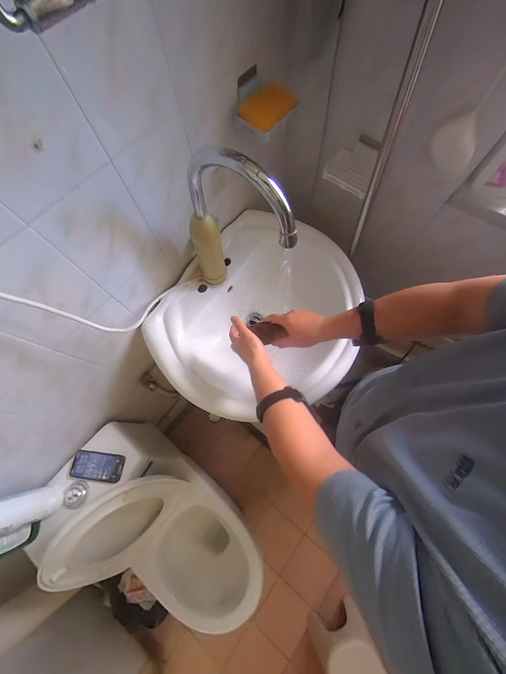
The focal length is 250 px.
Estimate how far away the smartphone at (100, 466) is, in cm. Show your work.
Edge pixels: (72, 463), (123, 470)
Physical size across the view ≈ 14.7 cm
Size in the image = √((123 − 72)² + (470 − 463)²) = 51 px
Distance = focal length × physical size ÷ size in the image = 250 × 14.7 ÷ 51 = 72.1 cm
